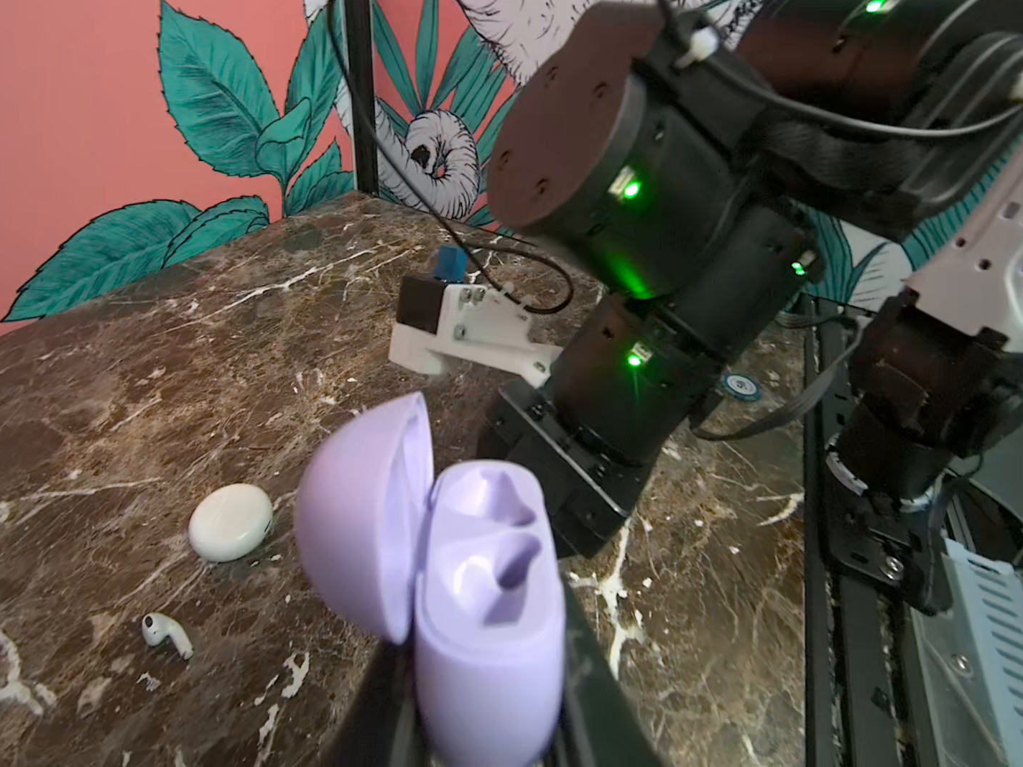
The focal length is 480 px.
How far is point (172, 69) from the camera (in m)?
0.587
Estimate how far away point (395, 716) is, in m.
0.067
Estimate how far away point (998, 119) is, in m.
0.132
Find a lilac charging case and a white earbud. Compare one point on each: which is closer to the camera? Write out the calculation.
Lilac charging case: at (428, 556), depth ≈ 7.1 cm
White earbud: at (159, 628), depth ≈ 27.0 cm
Depths: 7.1 < 27.0
Closer to the camera: lilac charging case
